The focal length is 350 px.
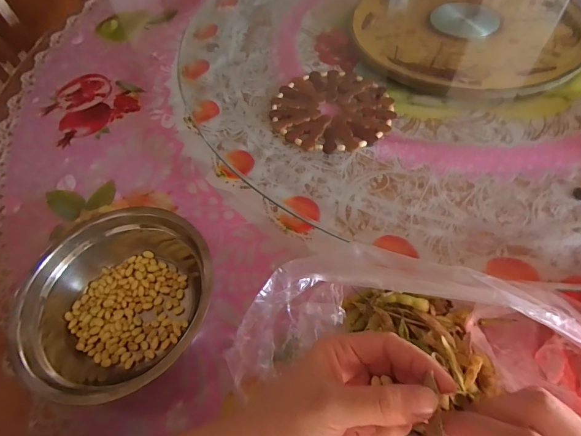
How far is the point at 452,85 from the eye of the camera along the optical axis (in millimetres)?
453

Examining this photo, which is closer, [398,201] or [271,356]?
[271,356]

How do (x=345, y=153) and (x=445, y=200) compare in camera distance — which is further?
(x=345, y=153)

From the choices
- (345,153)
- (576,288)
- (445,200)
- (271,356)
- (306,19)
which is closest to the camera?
(271,356)

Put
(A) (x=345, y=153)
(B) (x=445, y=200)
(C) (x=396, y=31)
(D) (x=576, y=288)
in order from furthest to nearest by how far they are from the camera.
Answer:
(C) (x=396, y=31)
(A) (x=345, y=153)
(B) (x=445, y=200)
(D) (x=576, y=288)

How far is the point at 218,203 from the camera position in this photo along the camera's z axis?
15.76 inches

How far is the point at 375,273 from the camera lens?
0.844 ft

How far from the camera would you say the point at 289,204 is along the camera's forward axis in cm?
38.2

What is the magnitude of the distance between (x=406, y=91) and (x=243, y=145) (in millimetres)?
227

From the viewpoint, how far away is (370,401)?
0.181 meters

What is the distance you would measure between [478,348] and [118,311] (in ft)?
1.025

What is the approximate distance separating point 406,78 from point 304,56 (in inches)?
6.25

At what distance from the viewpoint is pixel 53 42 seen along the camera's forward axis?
0.611m

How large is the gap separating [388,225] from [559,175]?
19.8 cm

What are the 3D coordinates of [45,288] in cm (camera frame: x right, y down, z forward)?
(-22.0, 6.3, 30.8)

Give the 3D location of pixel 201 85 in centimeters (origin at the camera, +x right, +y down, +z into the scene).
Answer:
(-13.0, -19.3, 50.4)

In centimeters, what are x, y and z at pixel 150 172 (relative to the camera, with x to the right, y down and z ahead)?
(-17.8, -5.8, 43.6)

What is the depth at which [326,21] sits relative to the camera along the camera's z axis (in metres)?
0.582

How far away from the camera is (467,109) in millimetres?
440

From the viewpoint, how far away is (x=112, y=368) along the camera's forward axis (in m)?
0.304

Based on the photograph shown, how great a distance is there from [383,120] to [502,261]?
215mm

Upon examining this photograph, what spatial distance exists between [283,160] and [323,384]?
0.283 m
